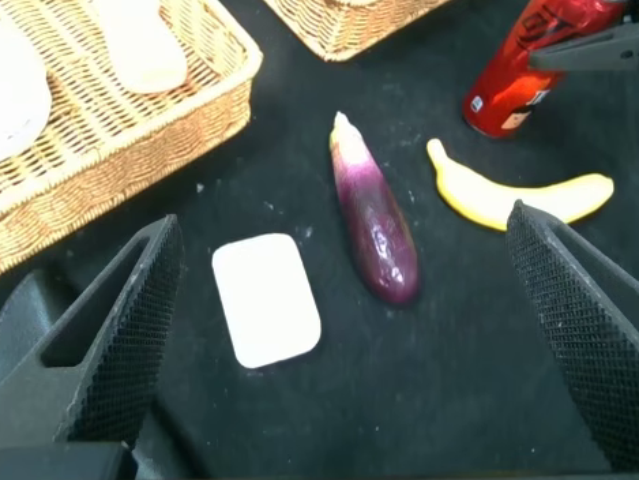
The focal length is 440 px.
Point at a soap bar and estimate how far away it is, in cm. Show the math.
Location: (267, 300)
Edges: (252, 239), (283, 359)
Size in the image = sqrt((283 - 252)^2 + (359 - 239)^2) = 124 px
Real size ≈ 8.5 cm
Distance from the camera = focal length * real size / size in the image = 440 * 8.5 / 124 = 30.2 cm
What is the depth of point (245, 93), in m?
0.330
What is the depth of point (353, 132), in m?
0.363
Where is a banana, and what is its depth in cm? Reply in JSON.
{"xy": [482, 199], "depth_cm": 36.6}
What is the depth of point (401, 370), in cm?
31.7
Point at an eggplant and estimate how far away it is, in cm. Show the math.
Location: (382, 244)
Edges: (344, 215), (395, 201)
Size in the image = sqrt((395 - 344)^2 + (215 - 201)^2) = 53 px
Real size ≈ 4.0 cm
Distance from the camera = focal length * real size / size in the image = 440 * 4.0 / 53 = 33.2 cm
